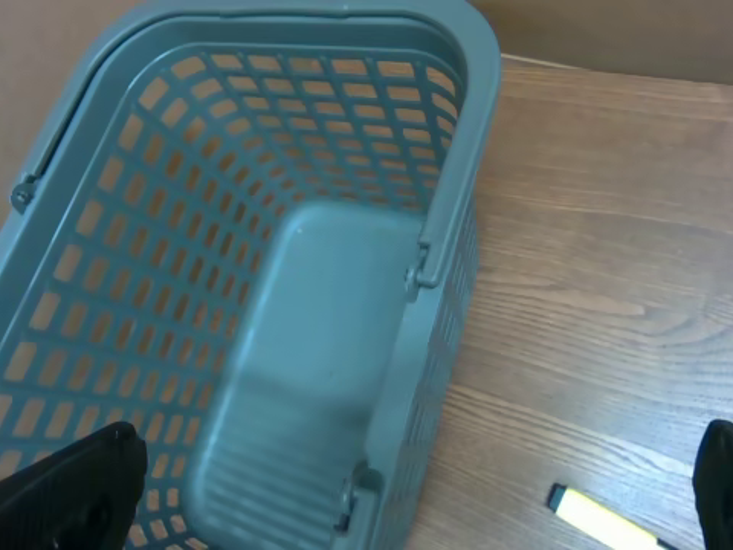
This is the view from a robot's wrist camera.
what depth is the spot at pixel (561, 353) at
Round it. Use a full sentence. The depth at the spot at pixel (561, 353) is 45 centimeters.
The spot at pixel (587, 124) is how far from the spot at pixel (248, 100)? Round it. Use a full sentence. The spot at pixel (587, 124) lies at a distance from the spot at pixel (248, 100) of about 35 centimeters.
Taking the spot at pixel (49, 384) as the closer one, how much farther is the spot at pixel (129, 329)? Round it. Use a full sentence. Compared with the spot at pixel (49, 384), the spot at pixel (129, 329) is farther from the lens by 6 centimeters.
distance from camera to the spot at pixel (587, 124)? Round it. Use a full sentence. The camera sees the spot at pixel (587, 124) at a depth of 52 centimeters.
